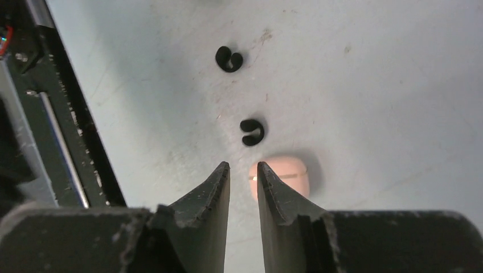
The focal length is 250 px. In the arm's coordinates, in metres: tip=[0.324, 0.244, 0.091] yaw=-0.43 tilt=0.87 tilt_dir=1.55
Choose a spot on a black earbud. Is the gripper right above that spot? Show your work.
Black earbud: pixel (224, 57)
Going straight down, the gripper lands at: (283, 146)
Error right in the picture ≈ -0.055 m
Error up in the picture ≈ 0.084 m
Picture right, in the arm's axes = (cos(yaw), sin(yaw)) = (cos(-0.43), sin(-0.43)) = (0.909, -0.417)
Picture up, in the arm's axes = (-sin(yaw), cos(yaw)) = (0.417, 0.909)
Move = error right * picture right + error up * picture up = -0.055 * (0.909, -0.417) + 0.084 * (0.417, 0.909) = (-0.015, 0.099) m
Target = tip + move = (0.324, 0.244) + (-0.015, 0.099) = (0.309, 0.343) m
Length of the move = sqrt((-0.015)^2 + 0.099^2) = 0.100 m
Lined up (within 0.02 m)? 0.100 >= 0.02, so no
